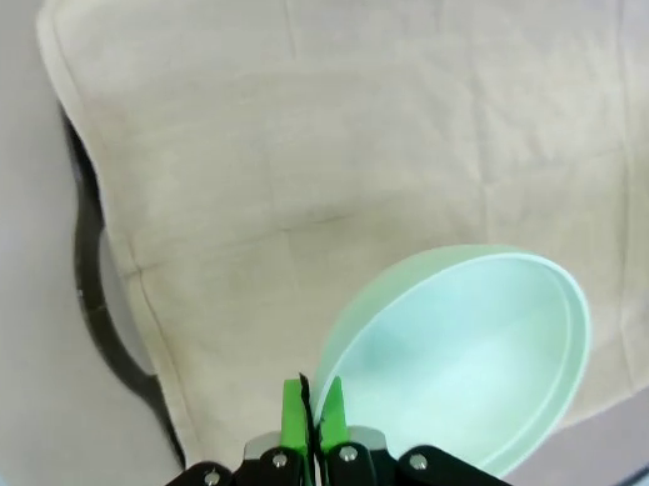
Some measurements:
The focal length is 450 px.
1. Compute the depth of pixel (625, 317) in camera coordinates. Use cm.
28.6
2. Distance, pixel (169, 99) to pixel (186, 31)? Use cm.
3.3
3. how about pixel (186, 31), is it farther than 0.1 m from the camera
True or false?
True
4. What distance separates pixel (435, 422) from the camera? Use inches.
7.2
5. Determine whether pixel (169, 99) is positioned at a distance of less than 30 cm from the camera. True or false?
True
